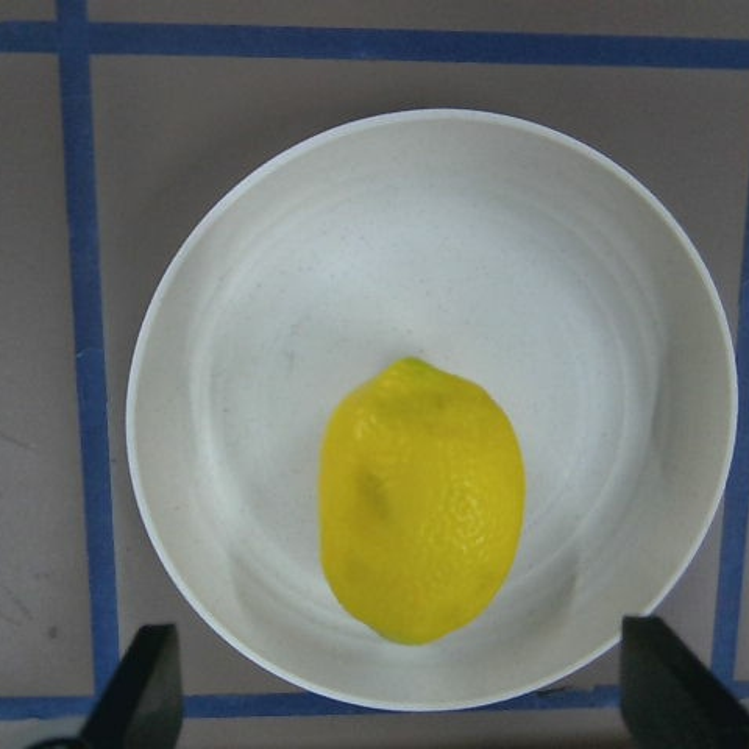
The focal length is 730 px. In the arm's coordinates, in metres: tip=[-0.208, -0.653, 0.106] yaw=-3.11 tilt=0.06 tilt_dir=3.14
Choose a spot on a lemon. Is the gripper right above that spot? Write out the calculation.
Lemon: pixel (420, 479)
Spot straight below the gripper: (375, 560)
Error right in the picture ≈ 0.013 m
Error up in the picture ≈ 0.024 m
Picture right, in the arm's axes = (cos(yaw), sin(yaw)) = (cos(-3.11), sin(-3.11)) = (-1.000, -0.032)
Picture up, in the arm's axes = (-sin(yaw), cos(yaw)) = (0.032, -1.000)
Move = error right * picture right + error up * picture up = 0.013 * (-1.000, -0.032) + 0.024 * (0.032, -1.000) = (-0.012, -0.024) m
New position = tip + move = (-0.208, -0.653) + (-0.012, -0.024) = (-0.220, -0.677) m
Distance to move = sqrt((-0.012)^2 + (-0.024)^2) = 0.027 m
Lined up (within 0.02 m)? 0.027 >= 0.02, so no
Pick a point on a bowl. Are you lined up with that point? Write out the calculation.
Bowl: pixel (472, 242)
Spot straight below the gripper: (375, 560)
Error right in the picture ≈ 0.039 m
Error up in the picture ≈ 0.093 m
Picture right, in the arm's axes = (cos(yaw), sin(yaw)) = (cos(-3.11), sin(-3.11)) = (-1.000, -0.032)
Picture up, in the arm's axes = (-sin(yaw), cos(yaw)) = (0.032, -1.000)
Move = error right * picture right + error up * picture up = 0.039 * (-1.000, -0.032) + 0.093 * (0.032, -1.000) = (-0.036, -0.094) m
New position = tip + move = (-0.208, -0.653) + (-0.036, -0.094) = (-0.244, -0.747) m
Distance to move = sqrt((-0.036)^2 + (-0.094)^2) = 0.101 m
Lined up (within 0.02 m)? 0.101 >= 0.02, so no
